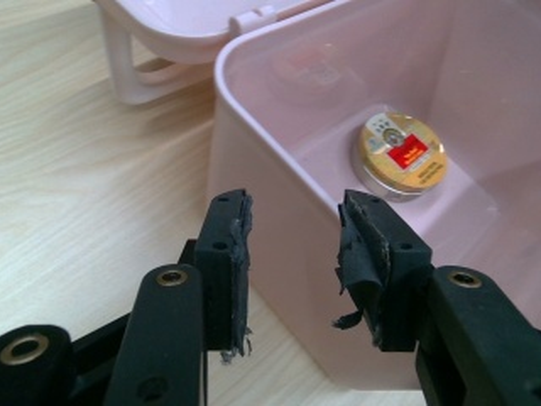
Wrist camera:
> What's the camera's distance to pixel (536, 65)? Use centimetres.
23.5 centimetres.
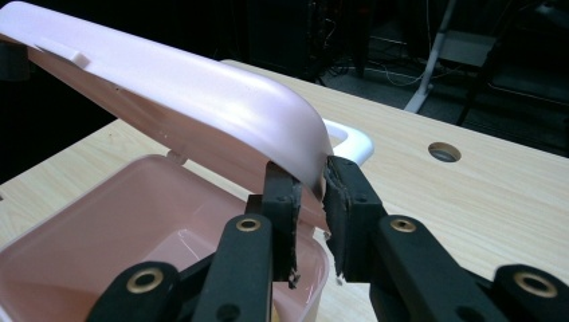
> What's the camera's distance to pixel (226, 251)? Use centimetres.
6.0 centimetres.
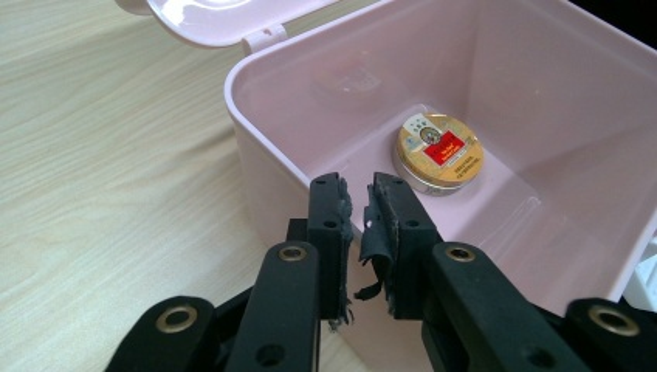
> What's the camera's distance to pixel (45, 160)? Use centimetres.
24.4 centimetres.
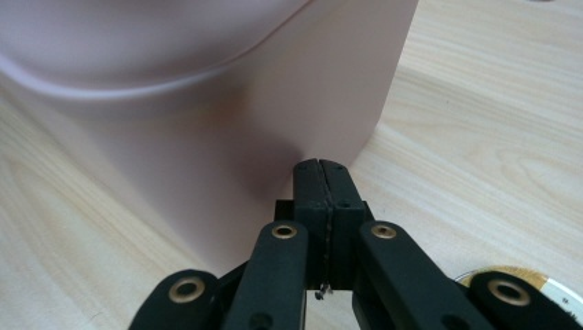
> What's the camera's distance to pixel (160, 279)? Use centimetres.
14.7 centimetres.
